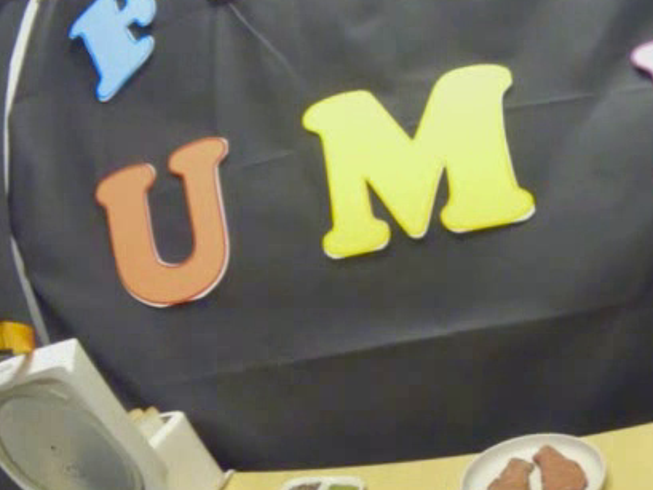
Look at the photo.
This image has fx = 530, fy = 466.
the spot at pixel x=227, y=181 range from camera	94 centimetres
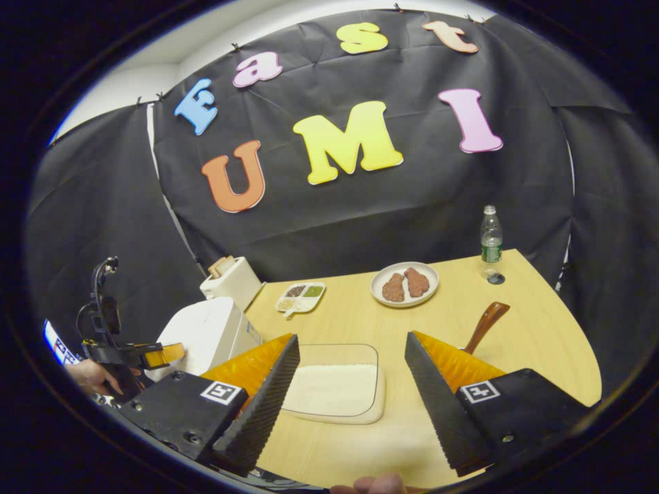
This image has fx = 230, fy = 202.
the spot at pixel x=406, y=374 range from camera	34 centimetres
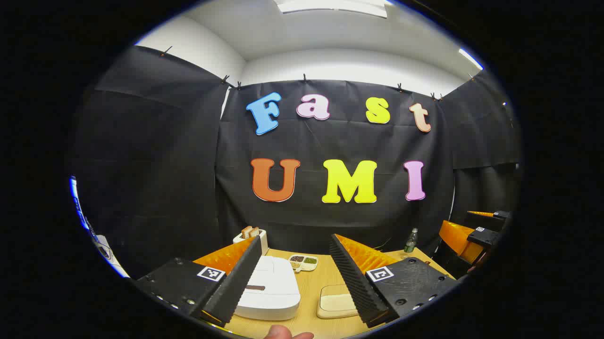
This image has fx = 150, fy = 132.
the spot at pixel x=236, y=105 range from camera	96 centimetres
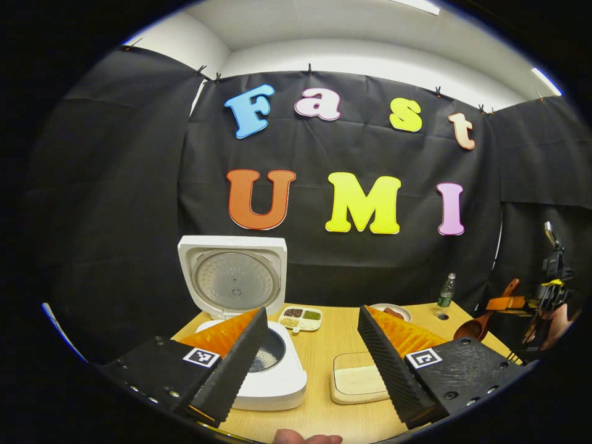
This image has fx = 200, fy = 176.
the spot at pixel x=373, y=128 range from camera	78 centimetres
